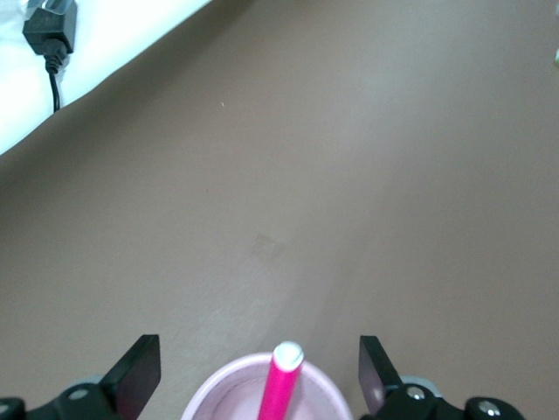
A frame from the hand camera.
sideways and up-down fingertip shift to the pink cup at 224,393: 24 millimeters to the left; 47 millimeters down
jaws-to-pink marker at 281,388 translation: 10 millimeters to the right; 26 millimeters down; 3 millimeters forward
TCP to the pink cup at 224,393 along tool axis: 32 millimeters
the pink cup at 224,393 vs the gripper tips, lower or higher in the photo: lower
